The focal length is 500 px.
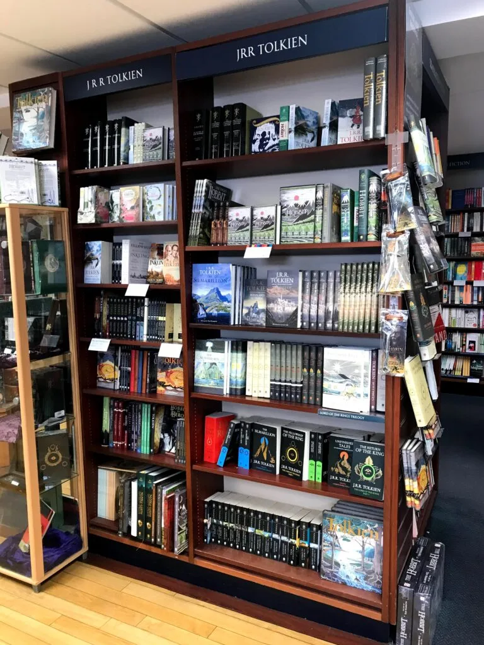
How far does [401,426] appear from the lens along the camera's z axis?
2.11m

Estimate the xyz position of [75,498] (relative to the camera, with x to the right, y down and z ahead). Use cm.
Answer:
(-93, 98, 279)

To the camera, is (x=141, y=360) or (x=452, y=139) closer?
(x=141, y=360)

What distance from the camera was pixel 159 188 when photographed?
253 cm

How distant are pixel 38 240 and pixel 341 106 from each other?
158cm

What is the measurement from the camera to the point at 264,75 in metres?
2.46

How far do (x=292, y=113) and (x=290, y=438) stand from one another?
1478 mm

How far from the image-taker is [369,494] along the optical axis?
84.2 inches

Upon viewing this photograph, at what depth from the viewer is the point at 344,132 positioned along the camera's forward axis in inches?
83.6

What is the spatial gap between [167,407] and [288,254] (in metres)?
1.07

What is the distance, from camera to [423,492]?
222 centimetres

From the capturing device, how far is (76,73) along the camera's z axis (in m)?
2.53

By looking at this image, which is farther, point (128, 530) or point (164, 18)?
point (128, 530)

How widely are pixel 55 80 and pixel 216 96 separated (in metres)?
0.84

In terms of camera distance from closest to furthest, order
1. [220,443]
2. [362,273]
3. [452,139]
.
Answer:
[362,273], [220,443], [452,139]

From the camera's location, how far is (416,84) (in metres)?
2.05

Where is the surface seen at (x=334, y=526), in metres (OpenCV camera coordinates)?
(0.42, 0.93, 2.27)

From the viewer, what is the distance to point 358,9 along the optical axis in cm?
191

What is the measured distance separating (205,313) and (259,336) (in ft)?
1.16

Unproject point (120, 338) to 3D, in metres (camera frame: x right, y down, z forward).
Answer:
(-0.66, 0.09, 2.72)

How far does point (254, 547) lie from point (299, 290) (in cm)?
132

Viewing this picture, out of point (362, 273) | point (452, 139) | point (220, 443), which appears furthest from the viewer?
point (452, 139)
